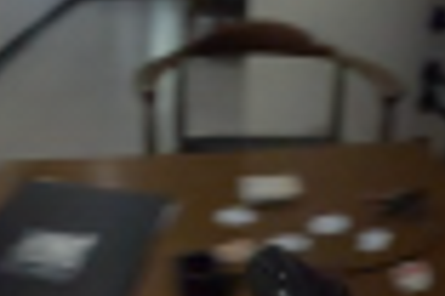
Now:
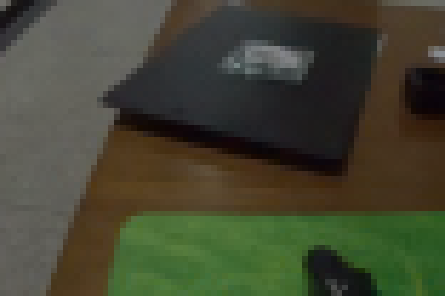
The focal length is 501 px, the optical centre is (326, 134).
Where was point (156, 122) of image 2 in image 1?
out of view
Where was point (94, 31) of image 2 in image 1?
out of view
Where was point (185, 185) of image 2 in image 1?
out of view
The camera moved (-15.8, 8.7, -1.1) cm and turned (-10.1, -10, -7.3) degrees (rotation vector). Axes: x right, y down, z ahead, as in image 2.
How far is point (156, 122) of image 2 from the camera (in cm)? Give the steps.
In image 1: out of view, so can't triangulate
Depth ≈ 43.4 cm
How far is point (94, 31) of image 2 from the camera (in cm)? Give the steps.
In image 1: out of view, so can't triangulate
Depth ≈ 224.2 cm
